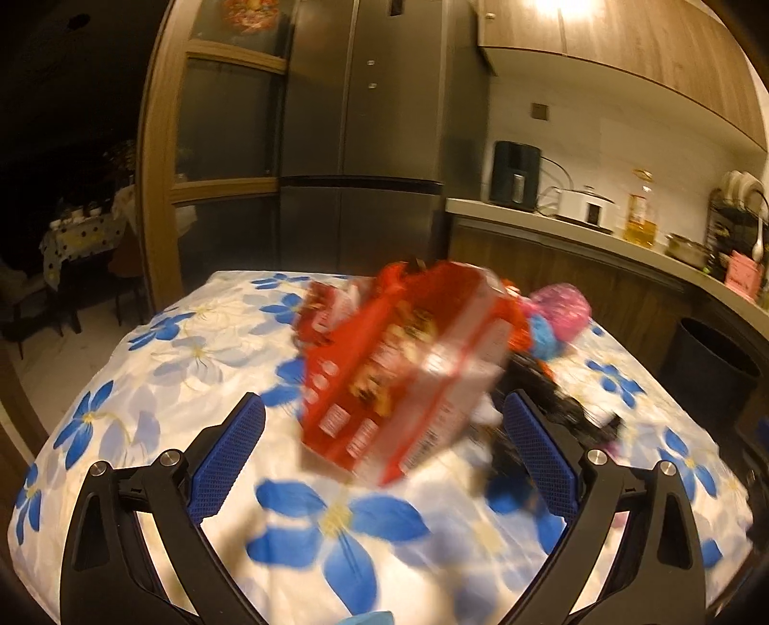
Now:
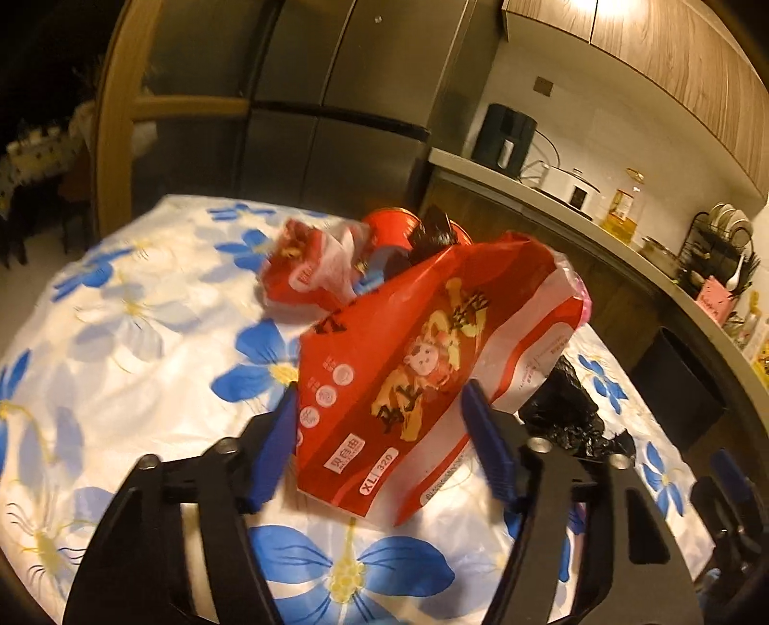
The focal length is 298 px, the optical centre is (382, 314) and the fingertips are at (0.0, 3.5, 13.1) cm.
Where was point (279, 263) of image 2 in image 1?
[306, 314]
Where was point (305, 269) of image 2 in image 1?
[323, 315]
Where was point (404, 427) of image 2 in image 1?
[377, 405]
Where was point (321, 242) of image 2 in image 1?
[334, 294]
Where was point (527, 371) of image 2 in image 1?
[479, 362]
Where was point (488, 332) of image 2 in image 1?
[438, 336]
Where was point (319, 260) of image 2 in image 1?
[332, 308]
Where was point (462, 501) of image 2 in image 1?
[444, 476]
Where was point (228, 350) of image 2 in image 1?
[270, 376]
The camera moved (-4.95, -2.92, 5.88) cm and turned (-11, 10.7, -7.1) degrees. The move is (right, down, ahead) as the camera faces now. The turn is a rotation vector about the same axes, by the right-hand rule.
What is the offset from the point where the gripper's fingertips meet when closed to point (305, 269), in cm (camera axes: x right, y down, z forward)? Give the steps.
In image 1: (323, 315)
Lens distortion: small
Without the rotation = (323, 315) rotated by (11, -10.7, 7.1) degrees = (264, 244)
Disparity in x = 264 - 305 = -41 px
Pixels from centre = 264 - 382 = -118 px
Depth = (focal length * move right - pixels from centre * move ahead) / disparity = (298 * (-4.95) - (-118) * 5.88) / (-41) = (-1475.1 - (-693.84)) / (-41) = -781.26 / (-41) = 19.1 cm
Right of the camera: about -5.1 cm
Down from the camera: about -3.0 cm
From the fingertips = (right, down, depth) - fingertips = (-5.1, -3.0, 19.1) - (0.0, 3.5, 13.1) = (-5.1, -6.5, 6.0) cm
If I closed now, would that point be between the fingertips? no
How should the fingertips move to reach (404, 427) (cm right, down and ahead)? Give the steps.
In image 1: (377, 405)
Lens distortion: small
Without the rotation = (377, 405) rotated by (11, -10.7, 7.1) degrees = (314, 342)
Disparity in x = 314 - 404 = -90 px
Pixels from centre = 314 - 382 = -68 px
Depth = (focal length * move right - pixels from centre * move ahead) / disparity = (298 * (-4.95) - (-68) * 5.88) / (-90) = (-1475.1 - (-399.84)) / (-90) = -1075.26 / (-90) = 11.9 cm
Right of the camera: about 1.0 cm
Down from the camera: about 4.8 cm
From the fingertips = (right, down, depth) - fingertips = (1.0, 4.8, 11.9) - (0.0, 3.5, 13.1) = (1.0, 1.3, -1.2) cm
If I closed now, would that point be between the fingertips? yes
